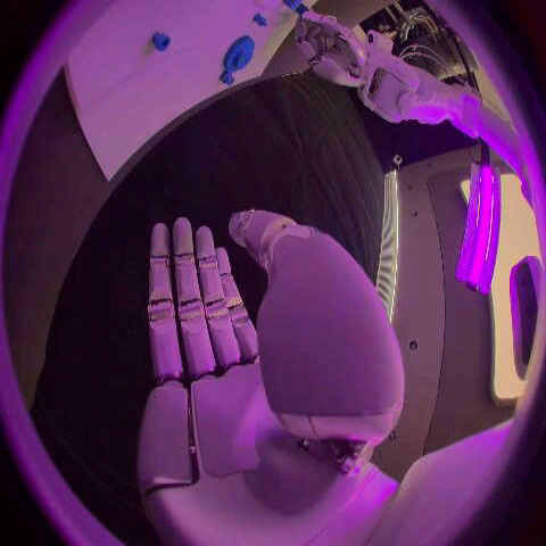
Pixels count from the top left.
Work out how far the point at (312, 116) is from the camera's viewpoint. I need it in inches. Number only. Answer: 37
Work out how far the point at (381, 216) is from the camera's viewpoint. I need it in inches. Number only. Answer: 63
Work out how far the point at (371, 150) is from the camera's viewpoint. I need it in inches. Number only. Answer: 61
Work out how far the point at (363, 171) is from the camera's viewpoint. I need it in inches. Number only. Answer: 53
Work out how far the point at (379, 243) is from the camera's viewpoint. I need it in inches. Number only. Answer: 59
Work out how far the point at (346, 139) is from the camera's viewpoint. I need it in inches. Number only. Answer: 47
